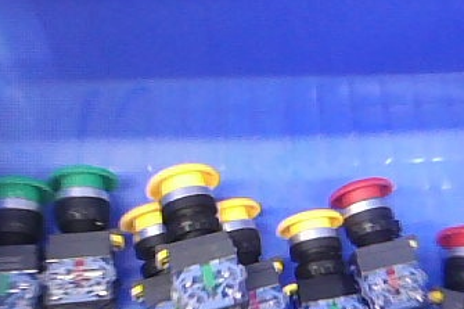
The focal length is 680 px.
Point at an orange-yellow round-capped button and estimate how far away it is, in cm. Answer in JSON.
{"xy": [183, 175], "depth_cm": 34.7}
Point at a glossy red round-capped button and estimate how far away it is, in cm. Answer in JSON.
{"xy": [374, 187], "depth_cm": 38.2}
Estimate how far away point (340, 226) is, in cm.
38.8
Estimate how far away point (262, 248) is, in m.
0.390
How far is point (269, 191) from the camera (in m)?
0.408
